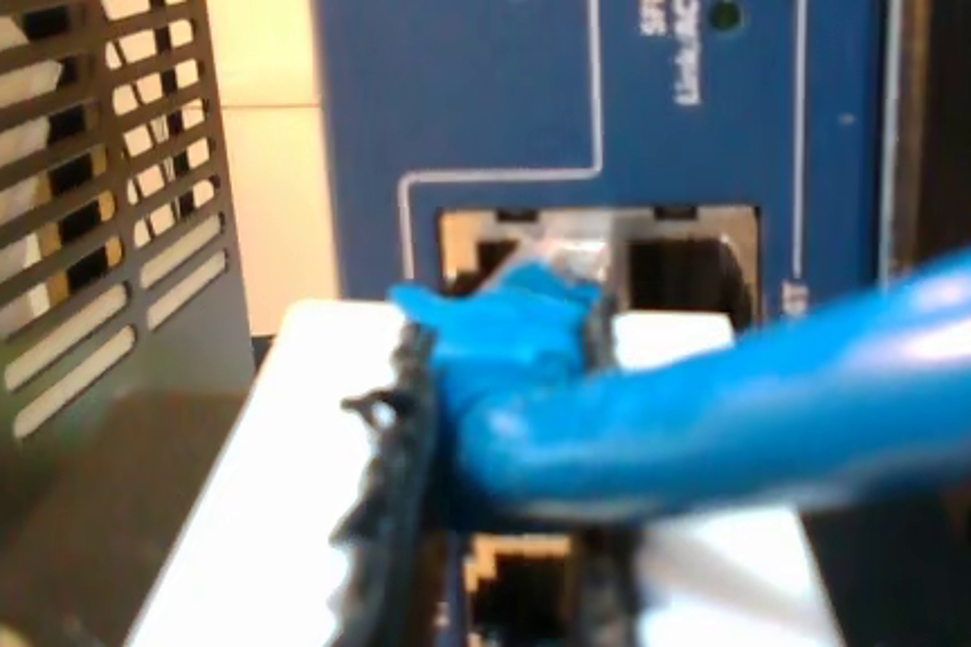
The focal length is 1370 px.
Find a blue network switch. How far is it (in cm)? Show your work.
Pixel: (506, 70)
Edge pixels: (322, 64), (879, 64)
Size in the image = 879 − 322 = 557 px
True size ≈ 4.5 cm
Distance from the camera = focal length × true size / size in the image = 1370 × 4.5 / 557 = 11.1 cm
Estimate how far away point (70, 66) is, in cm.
40.1
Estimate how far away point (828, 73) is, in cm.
10.8
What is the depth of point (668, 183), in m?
0.113
